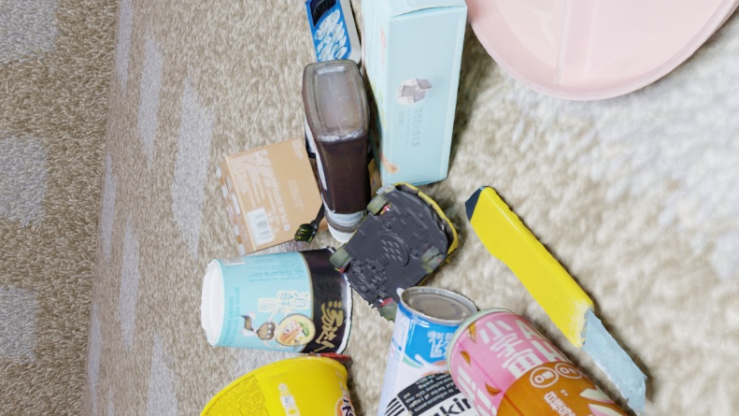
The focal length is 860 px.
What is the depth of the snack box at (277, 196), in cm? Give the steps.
Opposite edges: (255, 148), (282, 243)
Real size ≈ 9.7 cm
Apparent size = √((282 - 255)² + (243 - 148)²) = 99 px
Depth = focal length × real size / apparent size = 860 × 9.7 / 99 = 84.3 cm
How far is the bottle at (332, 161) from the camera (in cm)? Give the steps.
Opposite edges: (333, 61), (346, 241)
Real size ≈ 13.8 cm
Apparent size = √((346 - 333)² + (241 - 61)²) = 180 px
Depth = focal length × real size / apparent size = 860 × 13.8 / 180 = 65.9 cm
